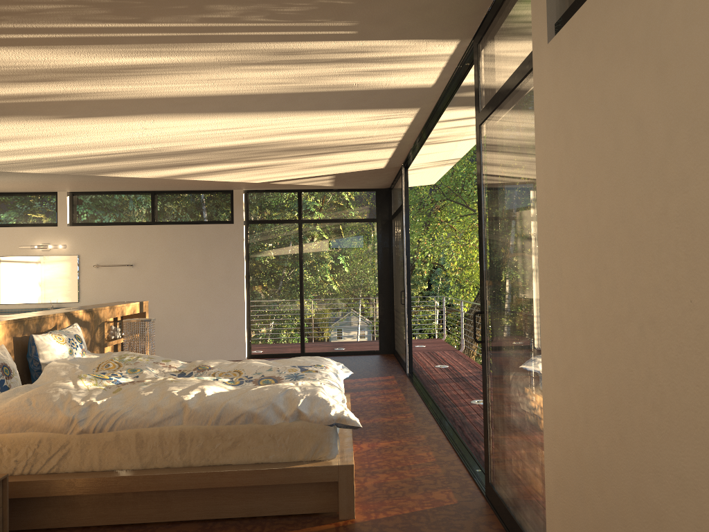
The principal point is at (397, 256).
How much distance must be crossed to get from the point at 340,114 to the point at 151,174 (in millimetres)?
1973

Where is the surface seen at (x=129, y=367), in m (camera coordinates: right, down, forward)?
(-1.71, 0.71, 3.92)

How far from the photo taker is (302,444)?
3.10 m

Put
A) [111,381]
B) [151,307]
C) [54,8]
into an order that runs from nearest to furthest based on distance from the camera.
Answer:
[54,8] → [111,381] → [151,307]

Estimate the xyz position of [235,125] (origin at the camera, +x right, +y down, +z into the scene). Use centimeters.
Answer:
(-112, -91, 421)

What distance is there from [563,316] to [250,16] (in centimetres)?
177

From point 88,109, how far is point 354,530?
2.62 m

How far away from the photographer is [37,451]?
2987 millimetres

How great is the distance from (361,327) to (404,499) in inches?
232

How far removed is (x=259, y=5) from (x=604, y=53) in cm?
148

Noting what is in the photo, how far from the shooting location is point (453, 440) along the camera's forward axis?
14.3 ft

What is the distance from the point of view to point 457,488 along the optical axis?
3.42 m

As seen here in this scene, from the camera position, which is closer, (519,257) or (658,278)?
(658,278)

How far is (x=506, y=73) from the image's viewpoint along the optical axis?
8.91ft

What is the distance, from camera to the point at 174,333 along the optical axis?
8.79 meters

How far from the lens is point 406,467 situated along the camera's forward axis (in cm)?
382

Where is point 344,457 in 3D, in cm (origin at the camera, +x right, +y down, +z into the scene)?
(-27, 103, 315)

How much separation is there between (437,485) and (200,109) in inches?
103

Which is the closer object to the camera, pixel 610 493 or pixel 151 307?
pixel 610 493

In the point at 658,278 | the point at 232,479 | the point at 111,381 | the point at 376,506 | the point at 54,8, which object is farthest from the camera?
the point at 111,381

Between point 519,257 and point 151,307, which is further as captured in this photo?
point 151,307

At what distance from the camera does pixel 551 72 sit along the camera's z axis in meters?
2.05

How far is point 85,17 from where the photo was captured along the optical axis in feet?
7.65
